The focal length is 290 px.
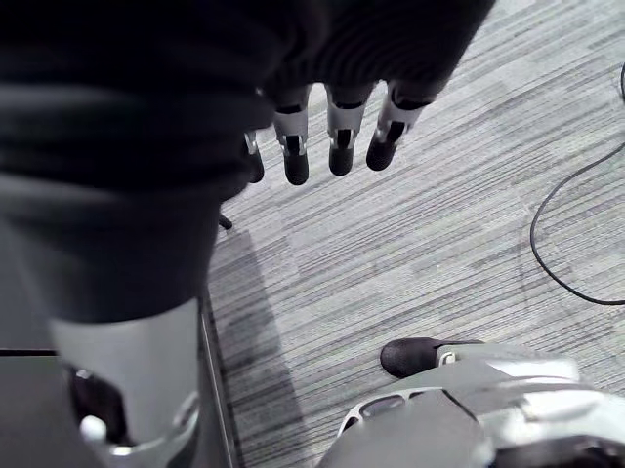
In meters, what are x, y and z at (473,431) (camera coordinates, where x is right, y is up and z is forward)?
(0.084, -0.093, 0.146)

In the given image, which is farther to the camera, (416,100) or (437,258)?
(437,258)

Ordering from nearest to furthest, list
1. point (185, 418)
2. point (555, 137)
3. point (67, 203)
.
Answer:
point (67, 203) → point (185, 418) → point (555, 137)

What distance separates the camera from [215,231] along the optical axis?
6.7 cm

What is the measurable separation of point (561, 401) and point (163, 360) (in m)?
0.206

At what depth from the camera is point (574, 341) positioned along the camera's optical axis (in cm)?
47.0

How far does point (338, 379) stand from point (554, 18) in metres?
0.916

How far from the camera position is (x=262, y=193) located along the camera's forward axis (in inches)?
31.26

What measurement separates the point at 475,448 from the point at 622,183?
0.640 meters

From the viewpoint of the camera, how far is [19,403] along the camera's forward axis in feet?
0.679

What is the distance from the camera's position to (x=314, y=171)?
0.754 metres

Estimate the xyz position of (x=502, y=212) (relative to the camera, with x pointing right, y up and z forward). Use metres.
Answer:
(0.380, 0.062, 0.565)

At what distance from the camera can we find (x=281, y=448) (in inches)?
22.95

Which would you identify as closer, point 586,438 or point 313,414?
point 586,438

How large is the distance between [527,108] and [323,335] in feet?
2.069

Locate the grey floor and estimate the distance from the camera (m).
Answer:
[439, 245], 0.587 m

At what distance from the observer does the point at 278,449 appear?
584 mm

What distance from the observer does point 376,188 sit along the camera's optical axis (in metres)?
0.675
